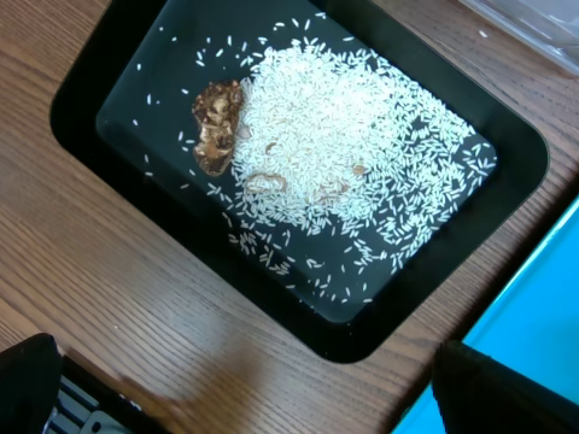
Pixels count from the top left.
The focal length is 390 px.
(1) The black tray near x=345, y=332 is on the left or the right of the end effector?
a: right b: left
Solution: a
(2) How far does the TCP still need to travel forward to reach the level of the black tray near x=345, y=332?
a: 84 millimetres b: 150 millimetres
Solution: b
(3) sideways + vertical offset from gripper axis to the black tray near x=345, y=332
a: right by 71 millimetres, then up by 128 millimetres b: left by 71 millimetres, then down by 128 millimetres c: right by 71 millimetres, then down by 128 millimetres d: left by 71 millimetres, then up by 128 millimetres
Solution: c
